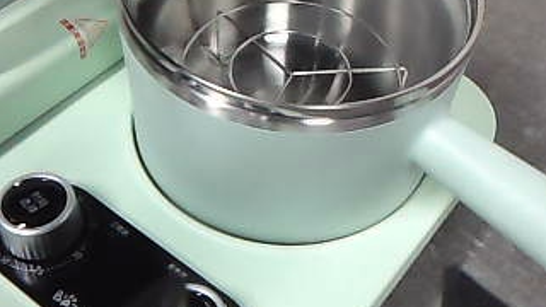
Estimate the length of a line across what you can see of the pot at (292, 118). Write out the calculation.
Actual span ~ 14.2 cm
Edges: (184, 210), (468, 58)
Span in the image = sqrt((468 - 184)**2 + (210 - 58)**2) = 322 px
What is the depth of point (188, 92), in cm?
28.9
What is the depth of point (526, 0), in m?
0.563
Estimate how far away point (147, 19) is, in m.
0.329
